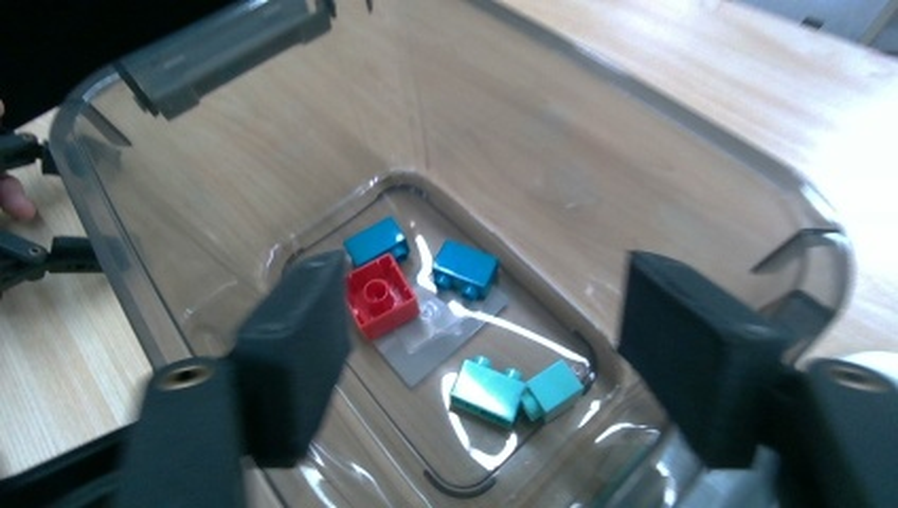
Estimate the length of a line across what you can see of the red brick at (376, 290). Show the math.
True span ≈ 3.8 cm
Opposite edges: (363, 264), (395, 328)
Span in pixels = √((395 - 363)² + (328 - 264)²) = 72 px
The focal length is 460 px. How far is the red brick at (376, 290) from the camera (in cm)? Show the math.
Depth = focal length · true span / span in pixels = 460 · 3.8 / 72 = 24.3 cm
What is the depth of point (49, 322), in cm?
27.4
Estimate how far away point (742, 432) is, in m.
0.070
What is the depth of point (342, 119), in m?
0.265
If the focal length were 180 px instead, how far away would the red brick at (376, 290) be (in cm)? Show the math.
Depth = focal length · true span / span in pixels = 180 · 3.8 / 72 = 9.5 cm
